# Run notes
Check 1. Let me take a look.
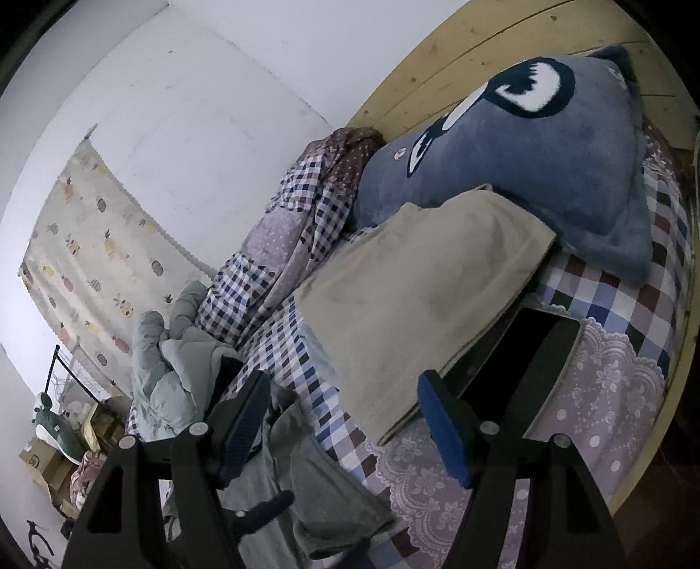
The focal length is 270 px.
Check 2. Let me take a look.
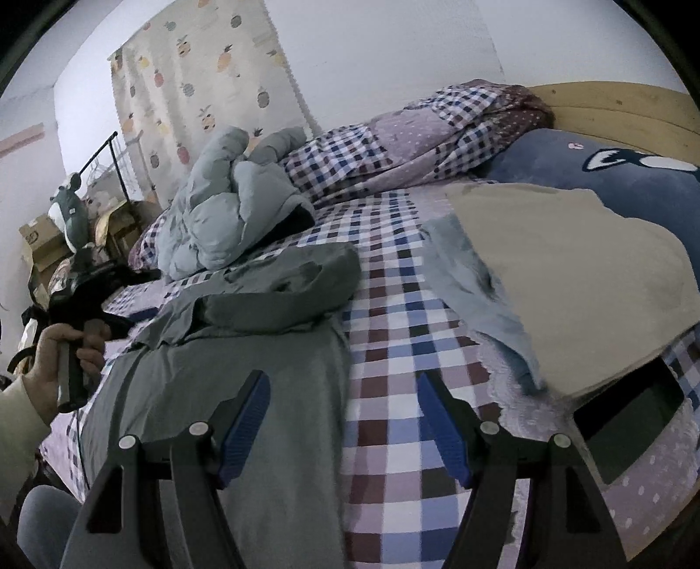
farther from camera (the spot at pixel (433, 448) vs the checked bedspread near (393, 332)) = The checked bedspread near (393, 332).
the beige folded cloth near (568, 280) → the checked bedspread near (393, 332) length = 20.6 cm.
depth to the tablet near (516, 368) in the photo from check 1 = 19.6 cm.
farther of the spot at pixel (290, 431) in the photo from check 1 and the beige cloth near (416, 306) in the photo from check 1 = The spot at pixel (290, 431) in the photo from check 1.
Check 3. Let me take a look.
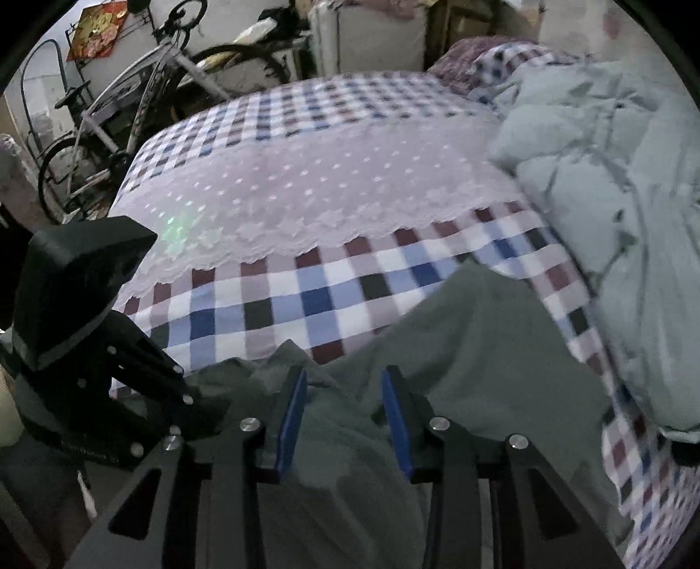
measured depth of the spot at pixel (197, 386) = 16.9 cm.
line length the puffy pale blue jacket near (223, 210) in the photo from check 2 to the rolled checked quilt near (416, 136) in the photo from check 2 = 61.3 cm.
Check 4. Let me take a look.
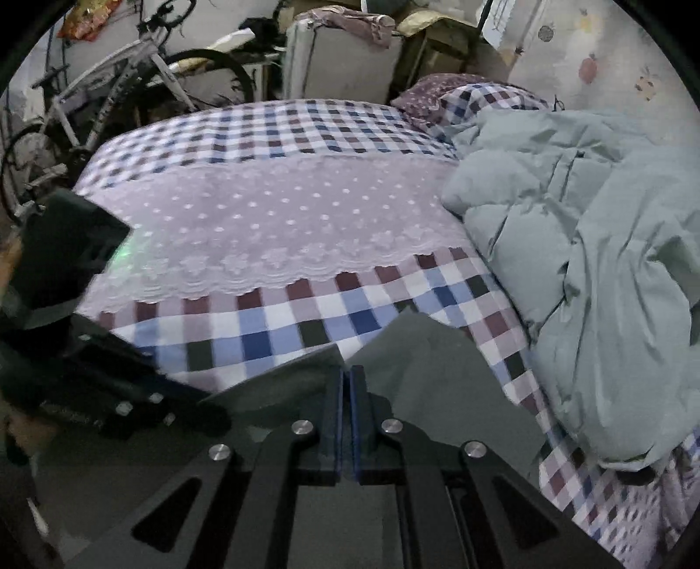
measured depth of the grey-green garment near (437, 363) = 21.8 cm.
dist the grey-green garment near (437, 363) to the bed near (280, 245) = 19.4 cm.
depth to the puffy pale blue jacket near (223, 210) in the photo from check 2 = 57.6 cm.
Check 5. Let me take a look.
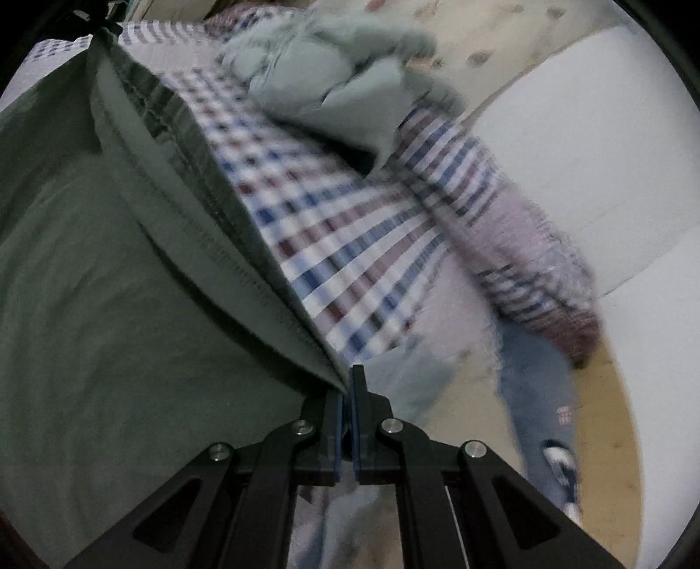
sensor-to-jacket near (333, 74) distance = 34.5 cm.
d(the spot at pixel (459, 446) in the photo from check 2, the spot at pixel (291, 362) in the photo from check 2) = 24.5 cm.
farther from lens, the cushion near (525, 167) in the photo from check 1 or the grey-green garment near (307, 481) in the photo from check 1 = The grey-green garment.
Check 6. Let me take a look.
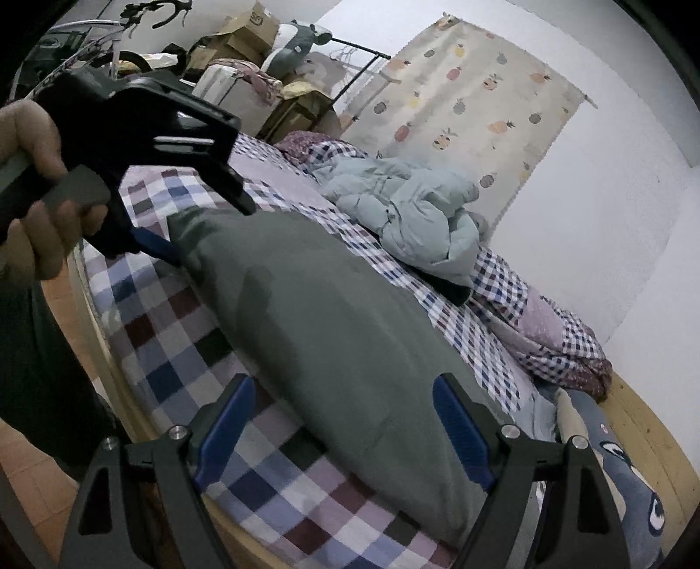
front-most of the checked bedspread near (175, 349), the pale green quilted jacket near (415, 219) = The checked bedspread.
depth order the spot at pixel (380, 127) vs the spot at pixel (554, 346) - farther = The spot at pixel (380, 127).
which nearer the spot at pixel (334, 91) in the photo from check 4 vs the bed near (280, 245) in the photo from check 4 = The bed near (280, 245) in the photo from check 4.
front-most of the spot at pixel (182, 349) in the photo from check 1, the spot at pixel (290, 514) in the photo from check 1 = The spot at pixel (290, 514) in the photo from check 1.
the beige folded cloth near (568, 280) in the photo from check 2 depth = 15.9 cm.
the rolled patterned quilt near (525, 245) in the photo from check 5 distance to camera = 61.4 cm.
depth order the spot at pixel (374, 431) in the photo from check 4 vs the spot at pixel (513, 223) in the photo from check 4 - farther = The spot at pixel (513, 223) in the photo from check 4.
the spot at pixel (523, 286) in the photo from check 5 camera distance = 65.3 cm.
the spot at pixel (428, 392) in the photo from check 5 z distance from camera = 29.5 cm.
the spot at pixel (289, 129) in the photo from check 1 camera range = 121.4 cm.
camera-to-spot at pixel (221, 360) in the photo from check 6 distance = 17.9 cm.
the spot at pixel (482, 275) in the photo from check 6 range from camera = 90.2 cm.
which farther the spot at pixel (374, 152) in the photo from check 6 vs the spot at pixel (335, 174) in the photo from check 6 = The spot at pixel (374, 152) in the photo from check 6.
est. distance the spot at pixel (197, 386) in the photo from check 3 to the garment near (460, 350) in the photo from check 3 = 19.4 cm.
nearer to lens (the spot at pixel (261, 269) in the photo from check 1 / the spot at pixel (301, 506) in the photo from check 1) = The spot at pixel (301, 506) in the photo from check 1.
